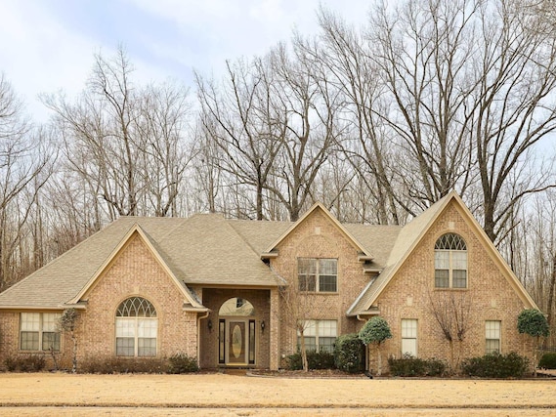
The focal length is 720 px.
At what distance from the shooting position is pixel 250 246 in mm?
31124

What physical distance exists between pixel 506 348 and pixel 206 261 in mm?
12285

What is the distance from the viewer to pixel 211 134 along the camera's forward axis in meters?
47.4

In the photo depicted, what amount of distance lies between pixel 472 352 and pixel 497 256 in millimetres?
3857

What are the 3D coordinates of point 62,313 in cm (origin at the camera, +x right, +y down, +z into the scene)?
(-826, 403, 2767)

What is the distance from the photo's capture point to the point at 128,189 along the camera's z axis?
46244 millimetres

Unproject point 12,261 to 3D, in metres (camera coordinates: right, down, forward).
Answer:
(-19.12, 3.79, 52.05)

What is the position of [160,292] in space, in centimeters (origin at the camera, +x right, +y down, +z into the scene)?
(-437, 313, 2698)

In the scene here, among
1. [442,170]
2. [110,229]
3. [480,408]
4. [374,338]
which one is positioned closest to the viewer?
[480,408]

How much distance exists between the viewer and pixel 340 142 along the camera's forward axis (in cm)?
4610

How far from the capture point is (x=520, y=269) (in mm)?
53418

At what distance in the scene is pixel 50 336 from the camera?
27838 mm

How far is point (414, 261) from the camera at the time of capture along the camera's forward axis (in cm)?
2832

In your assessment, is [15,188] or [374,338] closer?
[374,338]

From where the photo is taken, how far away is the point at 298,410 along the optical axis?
16.4m

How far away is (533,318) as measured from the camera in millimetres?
27460

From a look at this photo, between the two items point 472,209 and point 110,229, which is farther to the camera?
point 472,209

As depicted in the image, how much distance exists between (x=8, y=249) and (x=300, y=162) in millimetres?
21933

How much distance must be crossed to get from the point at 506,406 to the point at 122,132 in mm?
34165

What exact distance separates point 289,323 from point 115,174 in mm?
21406

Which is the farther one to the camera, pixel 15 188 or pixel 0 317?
pixel 15 188

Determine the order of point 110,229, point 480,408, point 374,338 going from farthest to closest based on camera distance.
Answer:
point 110,229 > point 374,338 > point 480,408

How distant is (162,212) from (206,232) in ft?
52.9
